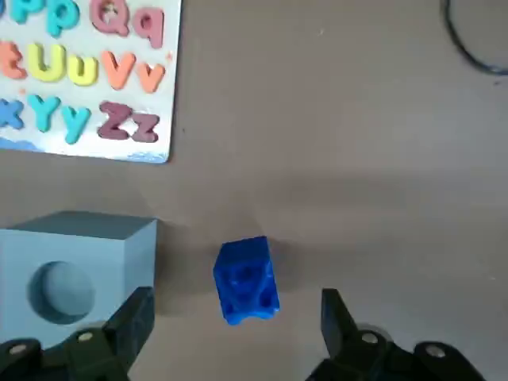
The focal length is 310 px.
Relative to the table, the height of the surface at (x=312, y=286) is 0 mm.
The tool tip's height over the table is 147 mm.
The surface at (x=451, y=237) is 0 mm above the table.
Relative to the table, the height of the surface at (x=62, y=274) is 66 mm.
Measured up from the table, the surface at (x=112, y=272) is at 77 mm.
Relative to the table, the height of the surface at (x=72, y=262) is 77 mm.
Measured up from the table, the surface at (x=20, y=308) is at 76 mm.
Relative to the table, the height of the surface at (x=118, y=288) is 77 mm.
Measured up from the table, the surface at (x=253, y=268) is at 66 mm.
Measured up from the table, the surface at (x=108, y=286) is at 77 mm.
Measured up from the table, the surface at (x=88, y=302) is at 67 mm.
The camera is 296 mm above the table.
